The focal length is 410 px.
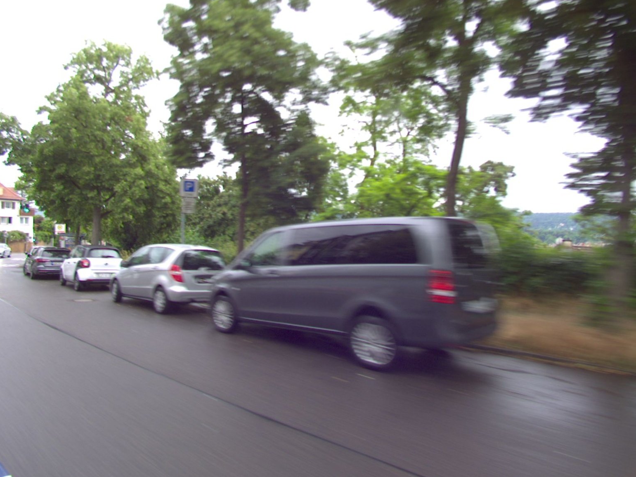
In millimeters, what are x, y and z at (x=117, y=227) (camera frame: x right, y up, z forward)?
(-16683, 833, 33481)

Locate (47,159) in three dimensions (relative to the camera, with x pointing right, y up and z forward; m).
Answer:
(-13.72, 3.90, 20.18)

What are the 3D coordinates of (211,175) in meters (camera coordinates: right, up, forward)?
(-7.57, 4.31, 28.76)

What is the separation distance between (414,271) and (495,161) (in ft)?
60.2

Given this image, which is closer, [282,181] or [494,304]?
[494,304]

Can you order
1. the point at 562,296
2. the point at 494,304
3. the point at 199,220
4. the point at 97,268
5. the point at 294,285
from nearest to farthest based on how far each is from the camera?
the point at 494,304 → the point at 294,285 → the point at 562,296 → the point at 97,268 → the point at 199,220

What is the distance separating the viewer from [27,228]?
252 ft

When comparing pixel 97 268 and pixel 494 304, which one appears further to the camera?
pixel 97 268

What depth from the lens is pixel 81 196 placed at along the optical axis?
68.9ft

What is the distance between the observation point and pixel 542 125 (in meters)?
6.14

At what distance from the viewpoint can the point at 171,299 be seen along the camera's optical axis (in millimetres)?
8848

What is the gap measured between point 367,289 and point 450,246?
3.72ft

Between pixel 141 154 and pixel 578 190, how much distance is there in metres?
20.0

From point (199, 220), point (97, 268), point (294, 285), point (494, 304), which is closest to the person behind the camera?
point (494, 304)

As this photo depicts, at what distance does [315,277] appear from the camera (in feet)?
18.7

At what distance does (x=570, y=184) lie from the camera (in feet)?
31.6

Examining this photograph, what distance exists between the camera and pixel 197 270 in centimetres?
919

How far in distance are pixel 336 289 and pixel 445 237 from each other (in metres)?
1.61

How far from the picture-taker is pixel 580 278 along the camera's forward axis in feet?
32.1

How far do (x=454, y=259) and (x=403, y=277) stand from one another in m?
0.60

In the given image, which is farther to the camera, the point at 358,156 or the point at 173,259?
the point at 358,156

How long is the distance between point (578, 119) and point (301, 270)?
493 cm

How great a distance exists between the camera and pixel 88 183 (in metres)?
21.2
